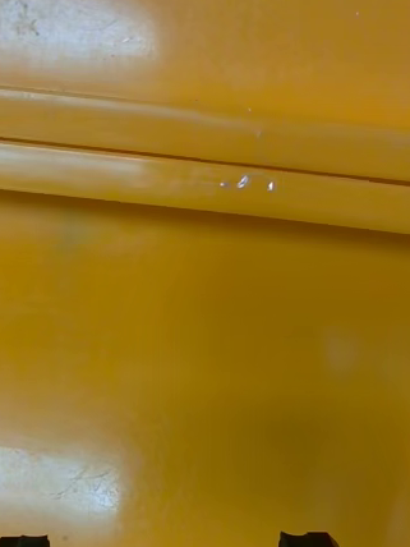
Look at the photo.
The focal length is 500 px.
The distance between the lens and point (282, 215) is 169 mm.
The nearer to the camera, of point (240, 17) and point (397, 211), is point (397, 211).
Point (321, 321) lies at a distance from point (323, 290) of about 15 mm.
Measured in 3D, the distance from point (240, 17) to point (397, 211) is 107 mm.
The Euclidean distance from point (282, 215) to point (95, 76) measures 107 mm.
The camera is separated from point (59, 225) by 228 mm.
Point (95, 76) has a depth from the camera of 216 mm.
